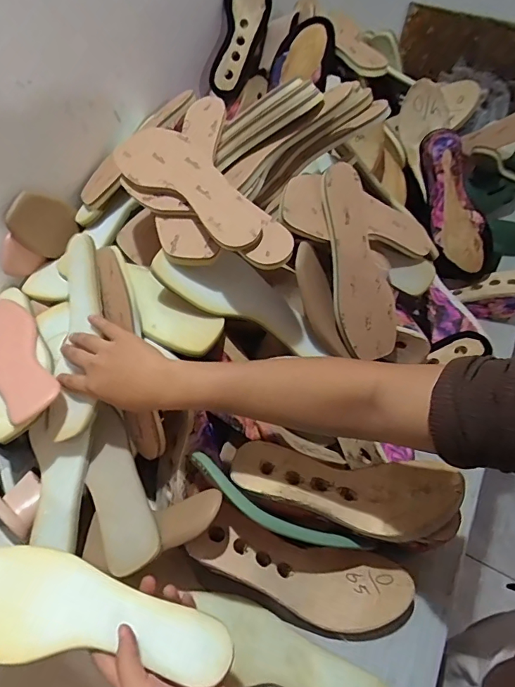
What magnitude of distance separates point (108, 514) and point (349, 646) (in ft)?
0.933

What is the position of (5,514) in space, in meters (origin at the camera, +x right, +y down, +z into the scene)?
(-0.276, 0.187, 0.500)

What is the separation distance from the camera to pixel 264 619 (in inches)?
18.86

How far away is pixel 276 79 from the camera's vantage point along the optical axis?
76.0cm

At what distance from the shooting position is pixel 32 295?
0.644 m

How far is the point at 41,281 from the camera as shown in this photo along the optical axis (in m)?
0.642

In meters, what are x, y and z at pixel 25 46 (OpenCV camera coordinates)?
(-0.277, -0.354, 0.544)

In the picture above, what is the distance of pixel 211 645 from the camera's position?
0.372 meters

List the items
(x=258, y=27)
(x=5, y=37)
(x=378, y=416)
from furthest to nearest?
1. (x=258, y=27)
2. (x=5, y=37)
3. (x=378, y=416)

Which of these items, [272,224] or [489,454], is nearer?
[489,454]

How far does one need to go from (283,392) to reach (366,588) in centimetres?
25.6

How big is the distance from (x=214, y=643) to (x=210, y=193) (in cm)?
42.3

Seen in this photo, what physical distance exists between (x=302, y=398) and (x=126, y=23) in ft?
2.093

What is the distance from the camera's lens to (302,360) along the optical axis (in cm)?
42.0

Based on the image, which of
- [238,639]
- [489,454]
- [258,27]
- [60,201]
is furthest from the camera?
[258,27]

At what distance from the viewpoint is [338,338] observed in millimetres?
557

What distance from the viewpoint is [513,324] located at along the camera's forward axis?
2.508 feet

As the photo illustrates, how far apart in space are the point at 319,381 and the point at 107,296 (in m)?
0.268

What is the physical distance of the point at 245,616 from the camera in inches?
18.81

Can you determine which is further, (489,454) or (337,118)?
(337,118)

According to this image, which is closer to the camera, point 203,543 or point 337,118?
point 203,543

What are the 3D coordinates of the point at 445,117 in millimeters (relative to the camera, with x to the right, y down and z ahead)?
(317, -380, 767)

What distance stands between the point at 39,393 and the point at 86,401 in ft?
0.177
